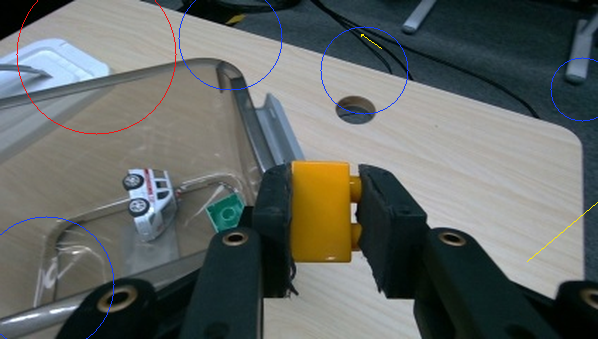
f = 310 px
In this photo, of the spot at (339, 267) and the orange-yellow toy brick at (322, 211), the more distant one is the spot at (339, 267).
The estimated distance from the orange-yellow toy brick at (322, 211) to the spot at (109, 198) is 293 millimetres.
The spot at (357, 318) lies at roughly 250 millimetres from the camera.
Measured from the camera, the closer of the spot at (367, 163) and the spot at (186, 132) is the spot at (186, 132).
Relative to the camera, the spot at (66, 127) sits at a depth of 245 millimetres.
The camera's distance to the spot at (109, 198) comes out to 313 millimetres.
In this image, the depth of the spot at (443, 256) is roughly 64 millimetres.
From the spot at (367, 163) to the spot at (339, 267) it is 121 millimetres.
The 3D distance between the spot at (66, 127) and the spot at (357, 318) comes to 282 millimetres.
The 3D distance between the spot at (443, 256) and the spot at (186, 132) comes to 261 millimetres.
